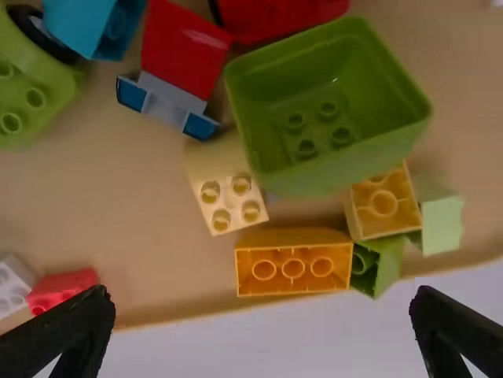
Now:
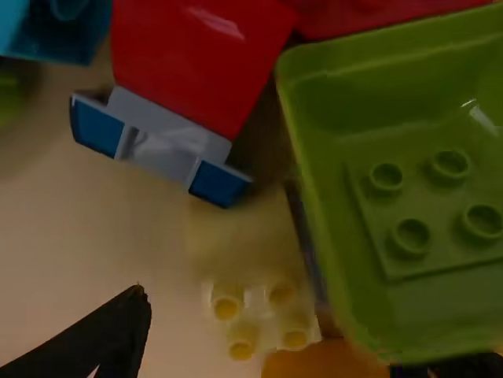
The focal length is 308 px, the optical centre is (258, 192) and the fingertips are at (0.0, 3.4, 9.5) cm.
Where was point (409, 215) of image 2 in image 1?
[304, 138]
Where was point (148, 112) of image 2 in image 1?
[159, 85]
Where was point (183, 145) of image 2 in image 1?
[179, 103]
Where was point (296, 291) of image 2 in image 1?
[249, 187]
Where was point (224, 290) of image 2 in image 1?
[208, 187]
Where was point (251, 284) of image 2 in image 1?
[223, 183]
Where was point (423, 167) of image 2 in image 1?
[314, 112]
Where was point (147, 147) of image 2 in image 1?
[159, 105]
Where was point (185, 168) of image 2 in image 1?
[181, 117]
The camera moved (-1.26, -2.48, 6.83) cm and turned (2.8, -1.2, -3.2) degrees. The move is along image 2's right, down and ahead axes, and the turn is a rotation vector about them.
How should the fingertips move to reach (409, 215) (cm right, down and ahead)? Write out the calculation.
Match in image 1: (304, 138)
Lens distortion: small
Corrected for the turn = (304, 138) rotated by (-2.8, 1.2, 3.2) degrees = (313, 156)
Shift in x = 313 - 409 = -96 px
Pixels from centre = 313 - 258 = 55 px
Depth = (focal length * move right - pixels from centre * move ahead) / shift = (308 * (-1.26) - 55 * 6.83) / (-96) = (-388.08 - 375.65) / (-96) = -763.73 / (-96) = 8.0 cm
Right of the camera = (x - centre x) * depth / focal length = (409 - 258) * 8.0 / 308 = 3.9 cm
Down from the camera = (y - centre y) * depth / focal length = (215 - 192) * 8.0 / 308 = 0.6 cm
From the fingertips = (right, down, depth) - fingertips = (3.9, 0.6, 8.0) - (0.0, 3.4, 9.5) = (3.9, -2.8, -1.5) cm
If I closed now, would that point be between the fingertips? no
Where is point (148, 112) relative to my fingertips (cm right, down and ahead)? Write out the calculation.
Match in image 1: (159, 85)
Lens distortion: small
Corrected for the turn = (159, 85) rotated by (-2.8, 1.2, 3.2) degrees = (173, 97)
Shift in x = 173 - 148 = 25 px
Pixels from centre = 173 - 258 = -85 px
Depth = (focal length * move right - pixels from centre * move ahead) / shift = (308 * (-1.26) - (-85) * 6.83) / 25 = (-388.08 - (-580.55)) / 25 = 192.47 / 25 = 7.7 cm
Right of the camera = (x - centre x) * depth / focal length = (148 - 258) * 7.7 / 308 = -2.8 cm
Down from the camera = (y - centre y) * depth / focal length = (112 - 192) * 7.7 / 308 = -2.0 cm
From the fingertips = (right, down, depth) - fingertips = (-2.8, -2.0, 7.7) - (0.0, 3.4, 9.5) = (-2.8, -5.4, -1.8) cm
If I closed now, would that point be between the fingertips? no
